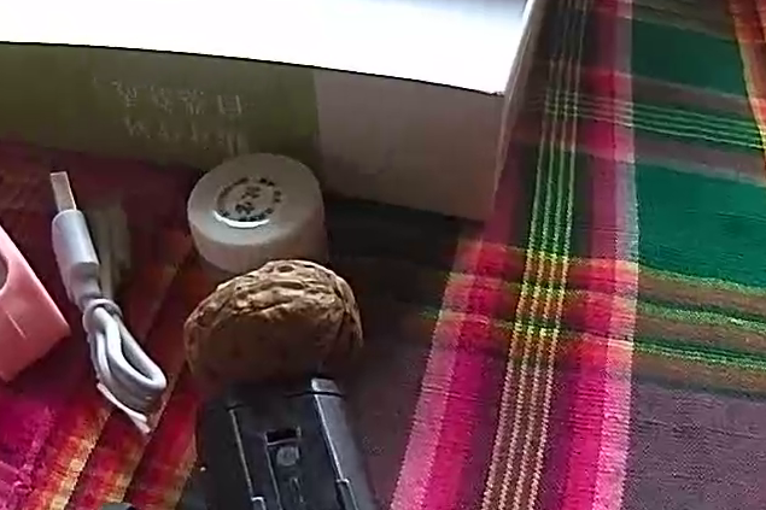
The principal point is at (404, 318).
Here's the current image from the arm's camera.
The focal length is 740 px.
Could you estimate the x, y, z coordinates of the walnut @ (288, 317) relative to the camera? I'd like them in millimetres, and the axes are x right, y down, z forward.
(-18, 0, 115)
